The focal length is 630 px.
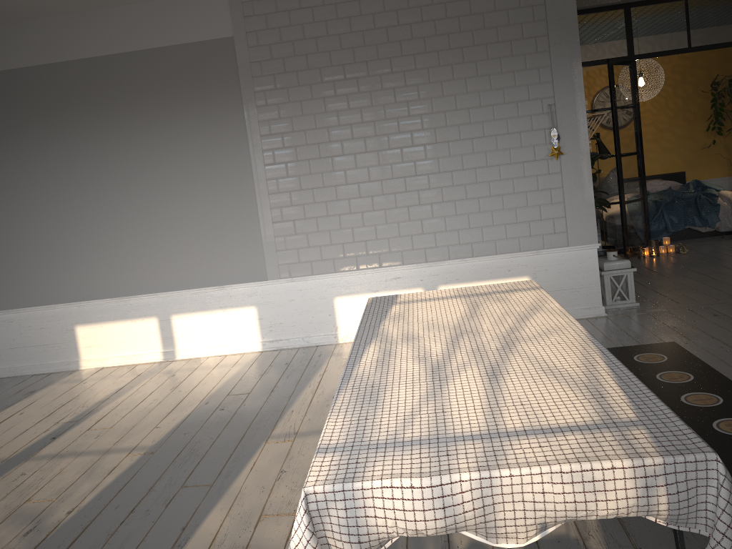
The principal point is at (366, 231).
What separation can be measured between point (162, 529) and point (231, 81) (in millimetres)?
3548

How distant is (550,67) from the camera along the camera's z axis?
196 inches

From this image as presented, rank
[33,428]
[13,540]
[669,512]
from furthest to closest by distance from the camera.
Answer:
[33,428] > [13,540] > [669,512]

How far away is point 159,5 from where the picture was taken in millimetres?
5184

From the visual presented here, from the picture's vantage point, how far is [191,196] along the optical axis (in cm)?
533

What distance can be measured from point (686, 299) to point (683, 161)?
5732mm

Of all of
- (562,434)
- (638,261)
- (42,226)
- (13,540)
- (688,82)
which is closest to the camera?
(562,434)

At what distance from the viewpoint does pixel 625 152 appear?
7408 mm

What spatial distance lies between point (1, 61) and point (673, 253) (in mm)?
7188

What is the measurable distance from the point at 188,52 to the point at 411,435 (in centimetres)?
450

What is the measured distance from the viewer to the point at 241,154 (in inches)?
207

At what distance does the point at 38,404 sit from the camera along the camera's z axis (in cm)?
469

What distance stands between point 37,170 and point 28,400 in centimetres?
192

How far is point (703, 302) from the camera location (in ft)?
17.0

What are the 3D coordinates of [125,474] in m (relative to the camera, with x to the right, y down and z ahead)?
(-1.25, 1.26, 3.29)

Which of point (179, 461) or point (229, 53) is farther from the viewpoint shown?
point (229, 53)

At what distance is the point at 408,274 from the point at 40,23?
3.71m

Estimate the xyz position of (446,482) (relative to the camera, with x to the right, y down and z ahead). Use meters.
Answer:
(0.16, 0.49, 1.24)

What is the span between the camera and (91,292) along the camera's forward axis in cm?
548

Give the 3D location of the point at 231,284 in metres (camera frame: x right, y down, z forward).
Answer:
(-1.13, 0.45, 5.35)

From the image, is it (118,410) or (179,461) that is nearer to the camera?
(179,461)

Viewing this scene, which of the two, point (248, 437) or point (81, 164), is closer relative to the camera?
point (248, 437)

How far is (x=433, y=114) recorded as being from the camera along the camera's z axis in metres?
5.07
